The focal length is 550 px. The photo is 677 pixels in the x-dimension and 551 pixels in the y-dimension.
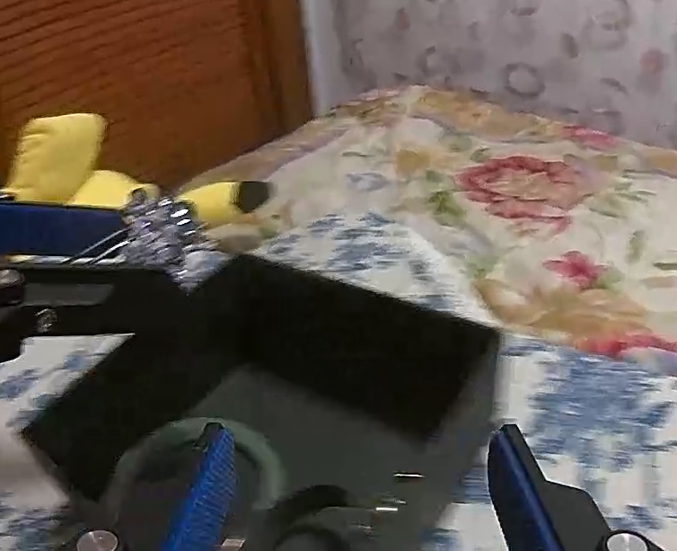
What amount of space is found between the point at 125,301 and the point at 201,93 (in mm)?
1130

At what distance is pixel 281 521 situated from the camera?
18.6cm

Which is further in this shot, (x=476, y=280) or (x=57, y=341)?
(x=476, y=280)

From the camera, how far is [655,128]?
169.0cm

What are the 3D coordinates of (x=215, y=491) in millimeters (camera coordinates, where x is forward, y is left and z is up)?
(100, 24, -42)

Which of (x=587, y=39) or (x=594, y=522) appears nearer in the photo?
(x=594, y=522)

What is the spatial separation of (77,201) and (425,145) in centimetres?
77.4

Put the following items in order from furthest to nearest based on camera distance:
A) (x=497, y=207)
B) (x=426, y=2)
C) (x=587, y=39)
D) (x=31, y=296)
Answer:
(x=426, y=2) → (x=587, y=39) → (x=497, y=207) → (x=31, y=296)

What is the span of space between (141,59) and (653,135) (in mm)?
1667

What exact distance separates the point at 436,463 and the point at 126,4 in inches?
41.63

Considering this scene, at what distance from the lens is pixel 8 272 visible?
0.11m

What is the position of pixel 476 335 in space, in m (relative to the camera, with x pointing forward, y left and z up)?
(0.186, -0.047, -0.021)

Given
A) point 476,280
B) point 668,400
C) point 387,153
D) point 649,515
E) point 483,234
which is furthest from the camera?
point 387,153

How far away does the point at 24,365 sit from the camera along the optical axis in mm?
292

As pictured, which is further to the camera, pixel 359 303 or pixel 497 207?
pixel 497 207

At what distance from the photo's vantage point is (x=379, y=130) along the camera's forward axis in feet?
4.02

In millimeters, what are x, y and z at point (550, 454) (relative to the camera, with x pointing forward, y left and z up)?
(202, -85, -71)

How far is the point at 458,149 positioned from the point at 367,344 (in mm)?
1053

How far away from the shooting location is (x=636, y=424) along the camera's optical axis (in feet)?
0.67

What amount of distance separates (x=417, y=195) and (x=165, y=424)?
0.84m

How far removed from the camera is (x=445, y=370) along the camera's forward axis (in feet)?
0.66

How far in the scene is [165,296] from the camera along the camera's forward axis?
143 mm

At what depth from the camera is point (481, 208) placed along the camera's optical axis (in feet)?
3.13
